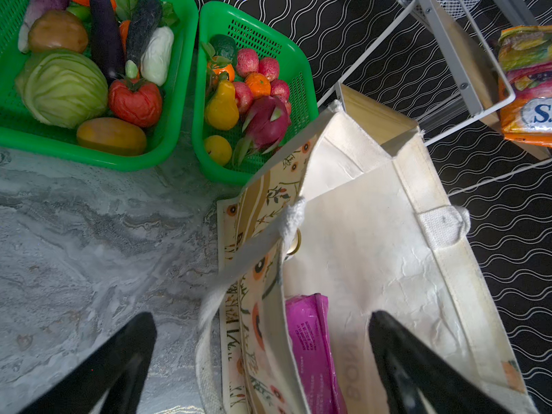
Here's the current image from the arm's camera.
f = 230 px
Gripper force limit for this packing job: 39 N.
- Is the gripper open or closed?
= It is open
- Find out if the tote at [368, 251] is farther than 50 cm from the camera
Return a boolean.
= false
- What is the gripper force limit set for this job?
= The gripper force limit is 39 N.
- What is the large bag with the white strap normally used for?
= Carrying shopping or other items
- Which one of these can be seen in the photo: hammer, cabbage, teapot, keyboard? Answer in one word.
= Cabbage
